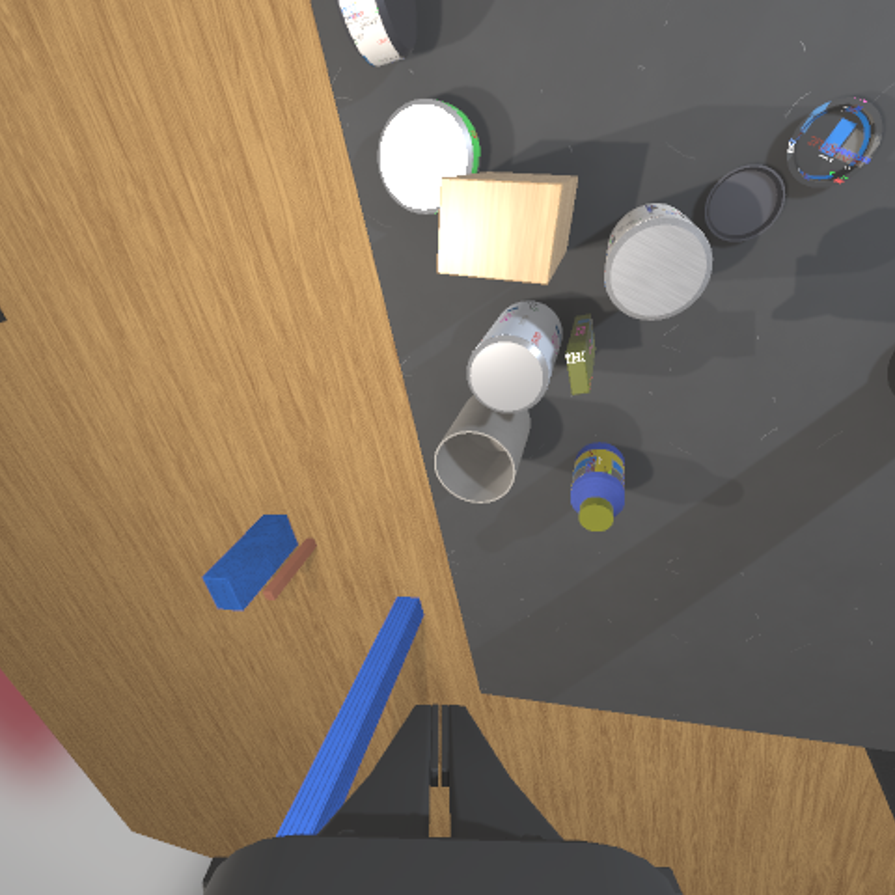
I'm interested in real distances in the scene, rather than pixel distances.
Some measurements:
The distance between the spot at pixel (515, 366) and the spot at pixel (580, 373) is 50 mm.
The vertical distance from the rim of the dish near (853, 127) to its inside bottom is 9 mm.
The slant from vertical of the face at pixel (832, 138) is 90 degrees.
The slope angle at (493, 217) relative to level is 0 degrees.
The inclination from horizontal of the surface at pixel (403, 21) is 90 degrees.
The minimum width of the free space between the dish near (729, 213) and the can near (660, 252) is 11 mm.
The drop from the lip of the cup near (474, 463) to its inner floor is 100 mm.
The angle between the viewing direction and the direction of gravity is 33 degrees.
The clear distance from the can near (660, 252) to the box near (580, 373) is 39 mm.
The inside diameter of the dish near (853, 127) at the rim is 48 mm.
